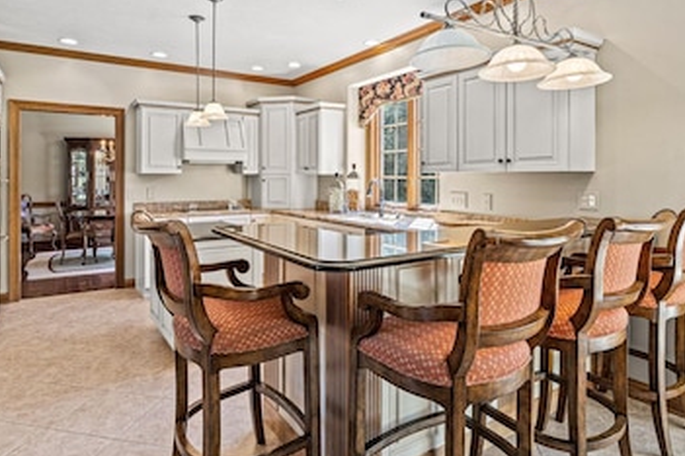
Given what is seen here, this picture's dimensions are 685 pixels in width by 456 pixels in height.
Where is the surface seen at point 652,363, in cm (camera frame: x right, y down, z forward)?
(142, 60, 228)

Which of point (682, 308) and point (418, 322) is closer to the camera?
point (418, 322)

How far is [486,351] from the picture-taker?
1562 mm

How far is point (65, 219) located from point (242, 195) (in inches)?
127

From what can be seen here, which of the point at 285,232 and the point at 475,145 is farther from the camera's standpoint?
the point at 475,145

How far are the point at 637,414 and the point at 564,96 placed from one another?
1859 mm

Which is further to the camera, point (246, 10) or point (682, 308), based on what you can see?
point (246, 10)

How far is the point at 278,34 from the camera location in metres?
4.35

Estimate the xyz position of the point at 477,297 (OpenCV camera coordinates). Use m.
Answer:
(0.37, 0.18, 1.36)

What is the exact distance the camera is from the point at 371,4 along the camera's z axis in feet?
11.8

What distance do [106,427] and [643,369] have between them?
3.03 m

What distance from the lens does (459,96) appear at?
11.0 feet

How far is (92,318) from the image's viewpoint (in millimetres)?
4434

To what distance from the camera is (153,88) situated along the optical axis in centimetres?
554

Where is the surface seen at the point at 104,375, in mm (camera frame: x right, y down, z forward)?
(-1584, 942, 3222)

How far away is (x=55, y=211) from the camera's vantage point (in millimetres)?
8024

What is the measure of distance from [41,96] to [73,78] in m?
0.37

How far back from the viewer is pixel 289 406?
1.92 meters

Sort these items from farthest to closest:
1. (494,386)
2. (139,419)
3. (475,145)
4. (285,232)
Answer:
(475,145) > (139,419) > (285,232) > (494,386)

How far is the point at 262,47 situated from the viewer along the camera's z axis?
481 cm

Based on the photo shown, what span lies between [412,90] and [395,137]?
69 cm

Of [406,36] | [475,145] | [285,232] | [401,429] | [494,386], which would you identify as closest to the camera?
[494,386]

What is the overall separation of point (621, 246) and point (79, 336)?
3.96m
